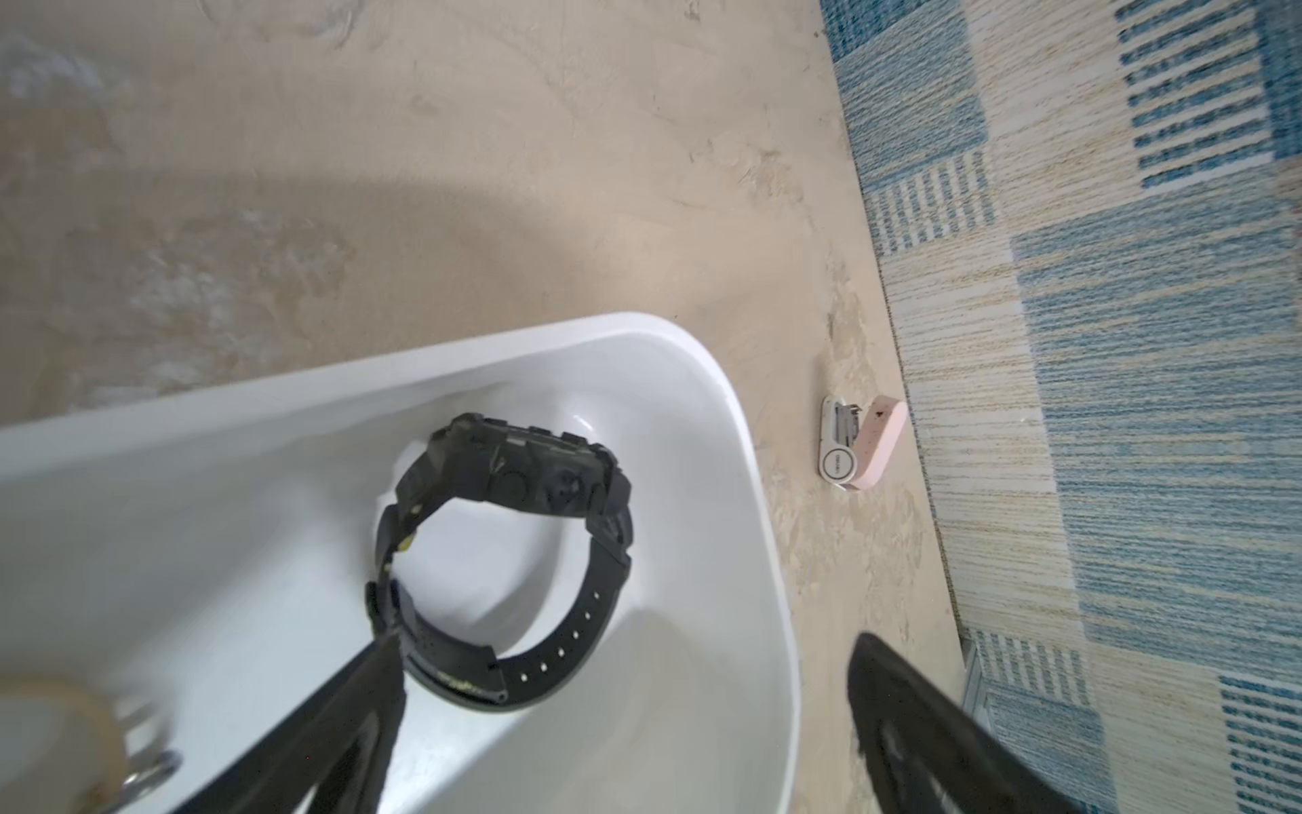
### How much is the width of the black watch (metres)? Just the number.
0.078

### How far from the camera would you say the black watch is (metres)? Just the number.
0.117

